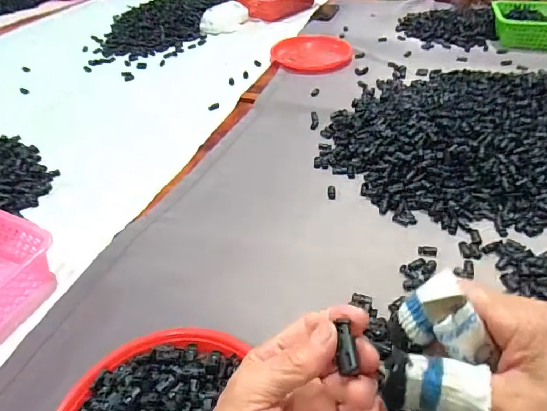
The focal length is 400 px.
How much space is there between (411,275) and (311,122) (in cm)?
45.3

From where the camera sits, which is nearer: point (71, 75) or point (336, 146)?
point (336, 146)

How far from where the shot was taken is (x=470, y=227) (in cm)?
64.6

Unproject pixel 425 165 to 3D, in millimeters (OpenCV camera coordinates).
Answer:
(271, -71, 717)

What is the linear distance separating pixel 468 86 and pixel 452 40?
1.290ft

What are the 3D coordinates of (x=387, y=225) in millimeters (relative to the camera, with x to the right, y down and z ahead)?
(190, 33, 669)

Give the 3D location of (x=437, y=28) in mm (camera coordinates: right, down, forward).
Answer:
(503, -544, 1235)

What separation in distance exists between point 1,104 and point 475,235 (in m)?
1.153

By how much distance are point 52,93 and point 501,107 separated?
3.620 feet

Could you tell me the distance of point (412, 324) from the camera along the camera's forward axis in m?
0.201

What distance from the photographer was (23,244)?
2.006 feet

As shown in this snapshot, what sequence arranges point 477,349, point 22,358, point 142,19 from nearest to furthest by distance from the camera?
point 477,349 < point 22,358 < point 142,19

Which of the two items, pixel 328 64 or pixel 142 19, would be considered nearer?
pixel 328 64

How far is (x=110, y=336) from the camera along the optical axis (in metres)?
0.535

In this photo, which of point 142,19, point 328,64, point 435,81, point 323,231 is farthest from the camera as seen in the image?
point 142,19

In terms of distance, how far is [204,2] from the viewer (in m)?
1.513

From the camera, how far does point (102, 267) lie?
595mm

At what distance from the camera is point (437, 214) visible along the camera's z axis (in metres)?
0.666

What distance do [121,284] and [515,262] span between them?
0.566 meters

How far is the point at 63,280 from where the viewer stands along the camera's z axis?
612 millimetres

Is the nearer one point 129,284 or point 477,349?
point 477,349

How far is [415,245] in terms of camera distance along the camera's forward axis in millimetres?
630

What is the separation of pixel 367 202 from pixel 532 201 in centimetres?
26.8
